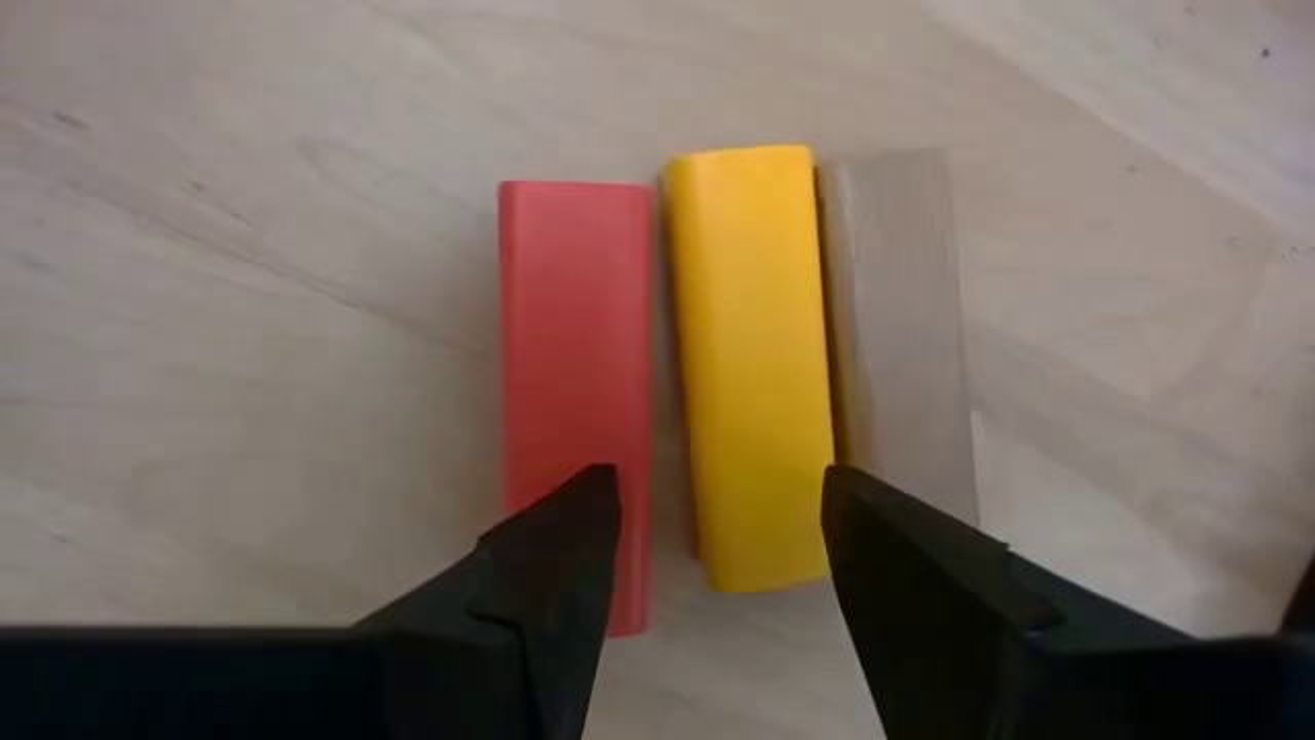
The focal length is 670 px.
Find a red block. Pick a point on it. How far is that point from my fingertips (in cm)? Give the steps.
Where the fingertips would meet: at (724, 485), depth ≈ 10.9 cm
Red block: at (572, 225), depth ≈ 9.9 cm
Forward = object depth - fingertip depth = 9.9 - 10.9 = -1.0 cm
Right of the fingertips ≈ -2.4 cm
Down from the fingertips ≈ -4.0 cm
Total distance = √(forward² + right² + down²) = √((-1.0)² + (-2.4)² + (-4.0)²) = 4.8 cm
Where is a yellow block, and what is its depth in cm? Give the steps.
Pixel: (746, 260)
Edge pixels: (736, 151), (773, 587)
Size in pixels = √((773 - 736)² + (587 - 151)²) = 438 px
Actual size ≈ 7.3 cm
Depth = focal length × actual size / size in pixels = 670 × 7.3 / 438 = 11.2 cm
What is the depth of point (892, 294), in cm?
12.0
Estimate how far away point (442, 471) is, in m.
0.12
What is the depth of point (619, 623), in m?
0.10
